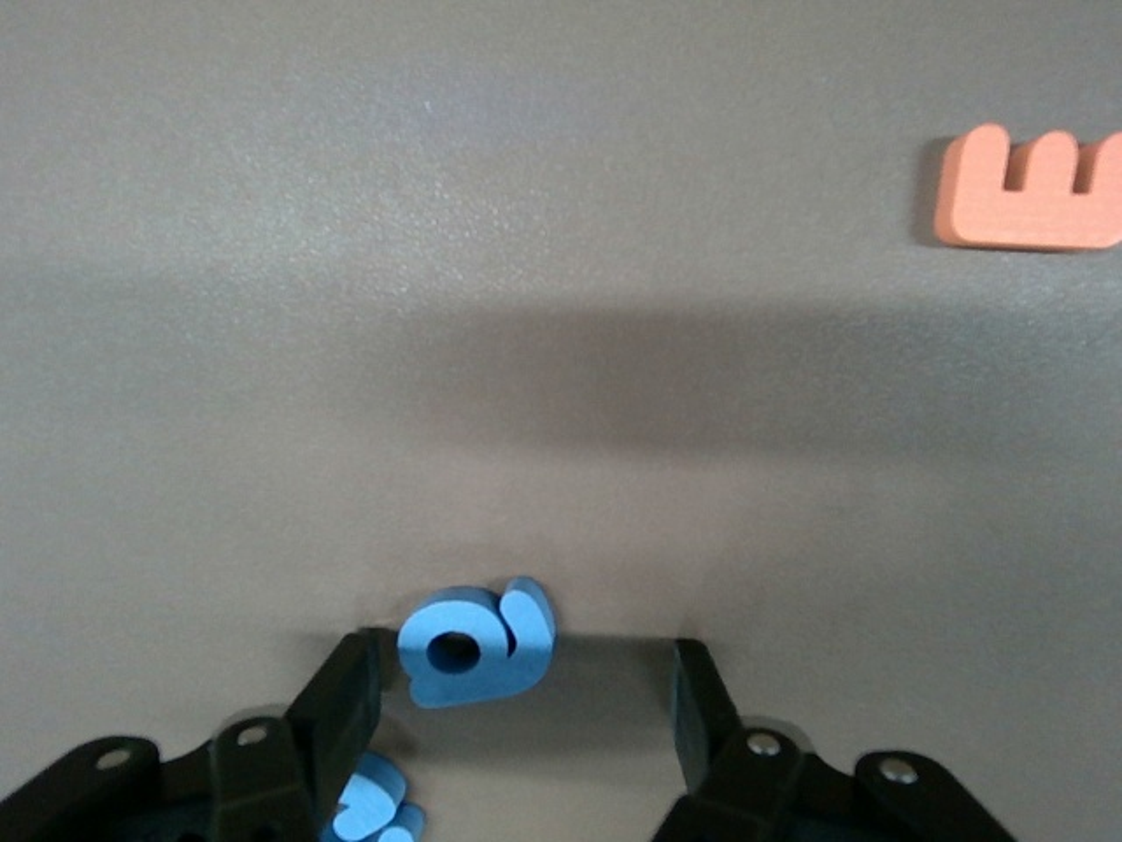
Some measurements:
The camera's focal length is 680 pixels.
Operator: Do you know how wide the blue letter @ (479,639) is in cm? Answer in JSON.
Robot: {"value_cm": 2.4}
Operator: Tell me how far into the scene the blue letter @ (479,639) sits, measured from the camera. In cm, please. Answer in JSON.
Robot: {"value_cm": 14.4}
Operator: The blue letter @ (479,639) — how long is it in cm? Answer in JSON.
Robot: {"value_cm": 3.5}
